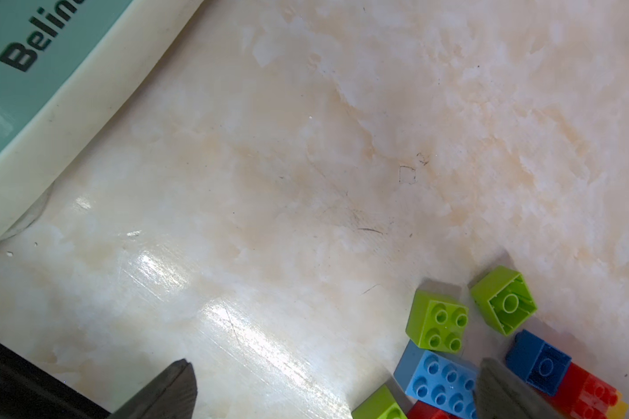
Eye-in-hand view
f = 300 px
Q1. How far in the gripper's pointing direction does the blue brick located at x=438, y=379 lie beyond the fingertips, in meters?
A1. The blue brick located at x=438, y=379 lies ahead of the gripper tips, along the gripper axis, by 0.071 meters.

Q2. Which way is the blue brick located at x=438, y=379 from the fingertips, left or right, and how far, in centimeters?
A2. In the left-right direction, the blue brick located at x=438, y=379 is displaced from the claw by 7.4 centimeters to the right.

